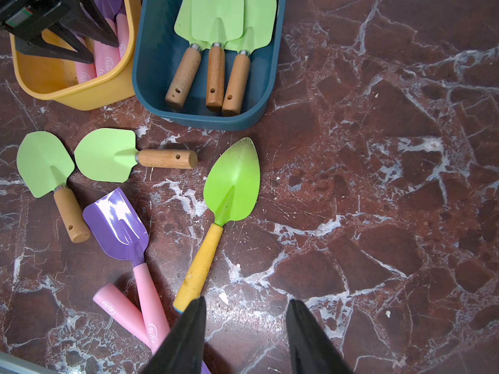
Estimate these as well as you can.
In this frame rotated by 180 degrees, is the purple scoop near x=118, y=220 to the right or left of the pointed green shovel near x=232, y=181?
right
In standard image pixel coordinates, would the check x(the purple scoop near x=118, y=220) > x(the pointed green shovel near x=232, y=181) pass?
no
